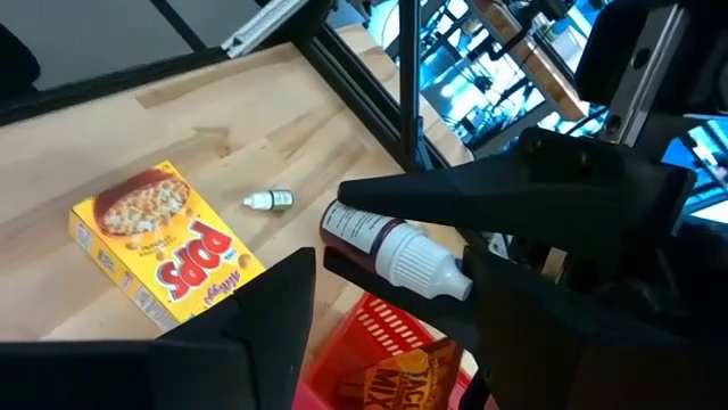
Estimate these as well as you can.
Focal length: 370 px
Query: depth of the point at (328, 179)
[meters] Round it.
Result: 0.43
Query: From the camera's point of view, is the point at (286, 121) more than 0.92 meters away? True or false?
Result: false
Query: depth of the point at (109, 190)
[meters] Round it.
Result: 0.25
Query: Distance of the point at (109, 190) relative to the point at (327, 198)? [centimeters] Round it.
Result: 21
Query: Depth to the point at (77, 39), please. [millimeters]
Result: 1177
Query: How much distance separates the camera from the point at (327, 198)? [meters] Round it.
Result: 0.42
